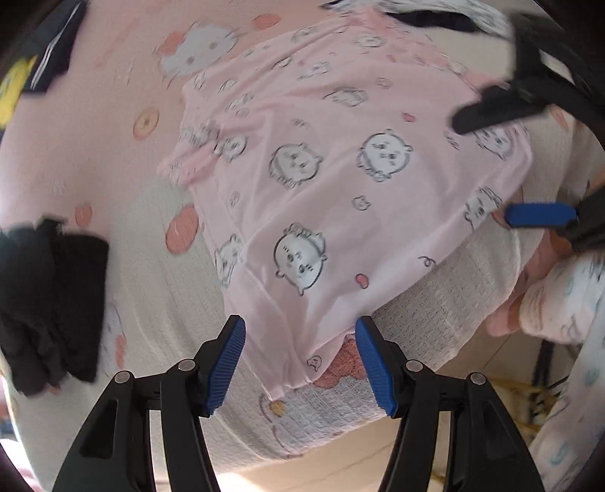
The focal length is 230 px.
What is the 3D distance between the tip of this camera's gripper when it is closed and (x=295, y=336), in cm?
1.6

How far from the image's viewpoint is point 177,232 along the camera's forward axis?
0.731 feet

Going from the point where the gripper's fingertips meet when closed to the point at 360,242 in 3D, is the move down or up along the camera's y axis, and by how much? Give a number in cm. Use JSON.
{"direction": "up", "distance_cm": 4.4}

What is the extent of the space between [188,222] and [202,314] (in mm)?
97

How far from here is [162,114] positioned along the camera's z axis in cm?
30.0

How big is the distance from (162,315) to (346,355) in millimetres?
186

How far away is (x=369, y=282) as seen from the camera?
12.9 cm

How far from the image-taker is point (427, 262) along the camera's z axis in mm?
119

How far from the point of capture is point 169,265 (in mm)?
216

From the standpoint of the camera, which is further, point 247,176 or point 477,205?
point 247,176

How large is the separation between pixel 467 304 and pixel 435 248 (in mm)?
42

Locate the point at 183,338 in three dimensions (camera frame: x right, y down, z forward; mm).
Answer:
(-108, 75, 188)

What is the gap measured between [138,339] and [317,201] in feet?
0.828

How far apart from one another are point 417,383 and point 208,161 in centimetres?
23.4

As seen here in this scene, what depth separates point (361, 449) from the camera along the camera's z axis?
11.2 cm

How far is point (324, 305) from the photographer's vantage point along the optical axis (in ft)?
0.442

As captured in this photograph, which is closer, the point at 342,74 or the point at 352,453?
the point at 352,453

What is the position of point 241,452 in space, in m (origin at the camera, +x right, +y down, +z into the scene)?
(-0.050, 0.164, 0.140)

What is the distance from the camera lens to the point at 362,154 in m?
0.151

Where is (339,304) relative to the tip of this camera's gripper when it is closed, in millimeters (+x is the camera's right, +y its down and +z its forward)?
(23, -8, 1)

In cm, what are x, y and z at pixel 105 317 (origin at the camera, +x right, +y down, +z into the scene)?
(-30.9, 9.5, 26.4)

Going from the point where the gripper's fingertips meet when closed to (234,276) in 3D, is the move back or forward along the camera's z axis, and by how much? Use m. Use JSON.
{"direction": "forward", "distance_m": 0.029}

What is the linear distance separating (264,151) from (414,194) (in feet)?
0.407

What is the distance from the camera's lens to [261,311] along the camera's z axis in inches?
5.68
